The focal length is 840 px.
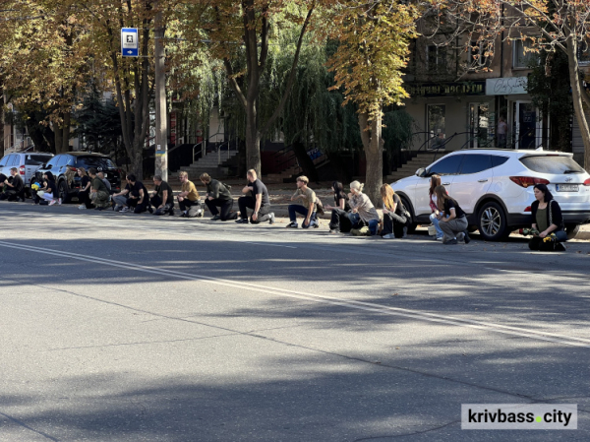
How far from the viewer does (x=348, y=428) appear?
4922 millimetres

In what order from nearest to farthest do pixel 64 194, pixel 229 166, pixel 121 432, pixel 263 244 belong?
pixel 121 432
pixel 263 244
pixel 64 194
pixel 229 166

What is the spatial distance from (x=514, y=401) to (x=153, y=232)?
505 inches

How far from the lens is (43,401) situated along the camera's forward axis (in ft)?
18.0

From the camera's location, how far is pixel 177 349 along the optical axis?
6.87 metres

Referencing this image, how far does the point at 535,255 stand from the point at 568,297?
4.66 meters

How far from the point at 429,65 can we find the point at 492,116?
3754 millimetres

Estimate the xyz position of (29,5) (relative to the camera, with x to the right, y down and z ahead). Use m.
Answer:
(-10.89, -8.82, 34.50)

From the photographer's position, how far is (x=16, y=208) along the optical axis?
85.1 ft

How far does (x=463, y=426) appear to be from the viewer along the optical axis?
16.2ft

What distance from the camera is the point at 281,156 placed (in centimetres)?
4284

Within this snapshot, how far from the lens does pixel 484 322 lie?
8008 mm

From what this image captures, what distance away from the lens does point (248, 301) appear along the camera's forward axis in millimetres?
9148

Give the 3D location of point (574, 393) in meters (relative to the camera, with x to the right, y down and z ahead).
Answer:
(1.86, 1.14, 5.61)

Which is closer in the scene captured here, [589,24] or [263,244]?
[263,244]

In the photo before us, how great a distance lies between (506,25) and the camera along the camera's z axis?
32.6 m

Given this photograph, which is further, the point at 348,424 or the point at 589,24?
the point at 589,24

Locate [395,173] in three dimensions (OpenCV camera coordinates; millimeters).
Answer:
(4369, -2046, 36531)

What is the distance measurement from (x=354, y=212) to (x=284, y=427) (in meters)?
12.9

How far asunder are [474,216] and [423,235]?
162 centimetres

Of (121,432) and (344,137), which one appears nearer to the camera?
(121,432)

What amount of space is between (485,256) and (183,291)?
6.10 meters

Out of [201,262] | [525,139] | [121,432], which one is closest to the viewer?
[121,432]
